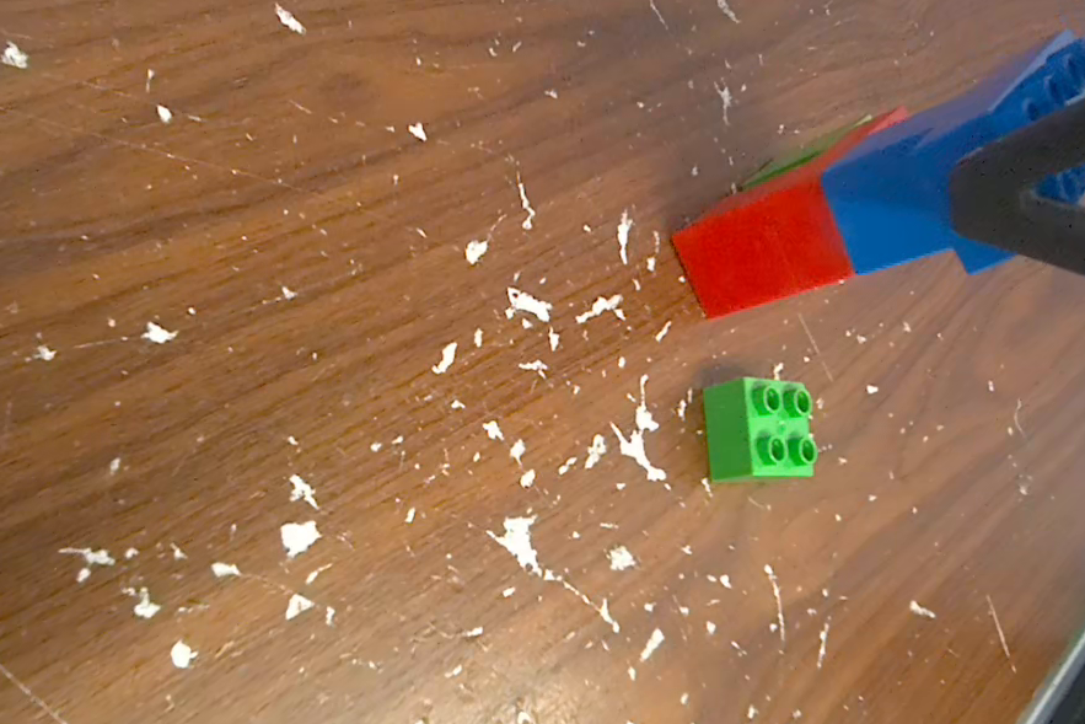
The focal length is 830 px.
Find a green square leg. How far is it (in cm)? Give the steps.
Location: (755, 412)
Edges: (707, 432), (810, 426)
Size in pixels = √((810 - 707)² + (432 - 426)²) = 103 px
Real size ≈ 3.7 cm
Depth = focal length · real size / size in pixels = 830 · 3.7 / 103 = 29.8 cm
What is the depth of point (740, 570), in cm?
29.5
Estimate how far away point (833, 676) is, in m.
0.314
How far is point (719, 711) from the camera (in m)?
0.279
